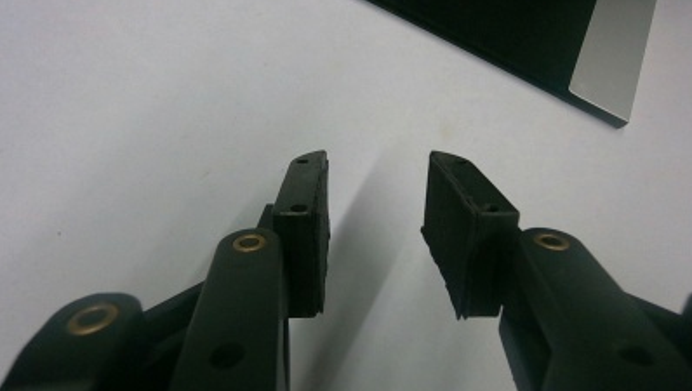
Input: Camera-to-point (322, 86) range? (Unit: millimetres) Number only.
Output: 149
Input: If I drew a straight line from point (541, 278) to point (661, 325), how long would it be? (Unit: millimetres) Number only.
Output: 22
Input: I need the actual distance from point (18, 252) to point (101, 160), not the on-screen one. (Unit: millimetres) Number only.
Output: 35
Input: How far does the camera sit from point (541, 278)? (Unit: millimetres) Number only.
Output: 64
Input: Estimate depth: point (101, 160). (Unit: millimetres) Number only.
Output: 125
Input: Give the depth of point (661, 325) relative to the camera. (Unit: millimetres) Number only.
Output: 63
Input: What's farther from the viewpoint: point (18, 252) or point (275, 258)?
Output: point (18, 252)
